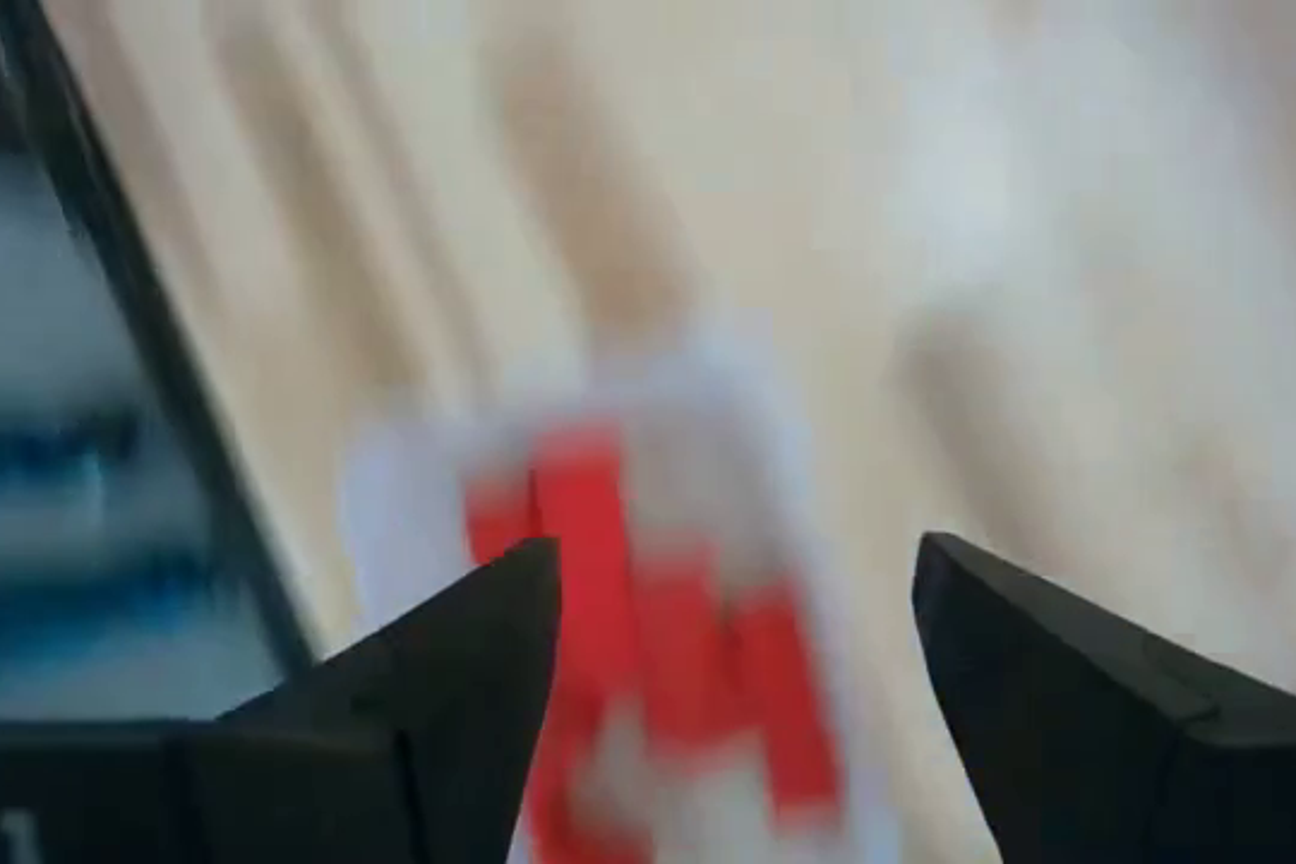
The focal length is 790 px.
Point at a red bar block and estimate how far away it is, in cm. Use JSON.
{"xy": [778, 673], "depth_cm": 26.6}
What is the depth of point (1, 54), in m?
0.267
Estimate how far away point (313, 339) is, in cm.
28.0
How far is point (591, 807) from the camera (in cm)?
25.4
